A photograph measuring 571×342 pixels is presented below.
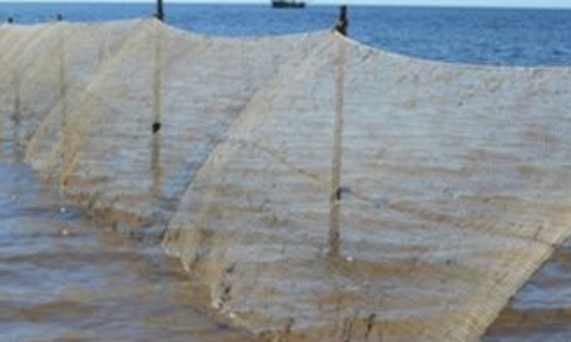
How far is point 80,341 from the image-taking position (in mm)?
5718

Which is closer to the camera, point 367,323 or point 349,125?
point 367,323

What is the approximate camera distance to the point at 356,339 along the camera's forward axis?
5.11 meters

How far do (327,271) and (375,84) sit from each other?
1370 mm

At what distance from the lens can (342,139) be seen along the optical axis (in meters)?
6.29

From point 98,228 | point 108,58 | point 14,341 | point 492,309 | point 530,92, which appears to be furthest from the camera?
point 108,58

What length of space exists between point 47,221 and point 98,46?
315 centimetres

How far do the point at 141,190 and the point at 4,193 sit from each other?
1.81m

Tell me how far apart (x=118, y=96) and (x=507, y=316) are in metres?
5.33

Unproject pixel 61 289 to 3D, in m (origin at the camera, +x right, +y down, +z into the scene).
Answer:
(-1.65, 0.88, 6.73)

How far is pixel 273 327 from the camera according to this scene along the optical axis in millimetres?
5771

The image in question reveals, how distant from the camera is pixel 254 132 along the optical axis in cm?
704

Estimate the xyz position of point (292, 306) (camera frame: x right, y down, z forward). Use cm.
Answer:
(5, 91, 594)

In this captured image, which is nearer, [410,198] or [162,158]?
[410,198]

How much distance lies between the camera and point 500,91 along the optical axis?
4877 mm

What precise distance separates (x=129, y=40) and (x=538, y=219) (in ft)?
22.8

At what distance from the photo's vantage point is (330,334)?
5.43m

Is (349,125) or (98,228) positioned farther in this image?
(98,228)

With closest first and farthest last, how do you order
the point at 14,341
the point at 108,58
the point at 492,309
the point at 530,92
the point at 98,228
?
the point at 492,309, the point at 530,92, the point at 14,341, the point at 98,228, the point at 108,58

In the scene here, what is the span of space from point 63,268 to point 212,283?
1.40 metres

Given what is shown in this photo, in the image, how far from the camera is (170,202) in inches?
342

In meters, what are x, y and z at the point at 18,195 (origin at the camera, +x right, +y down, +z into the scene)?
(-2.86, 0.27, 9.84)

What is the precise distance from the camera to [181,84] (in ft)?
29.0
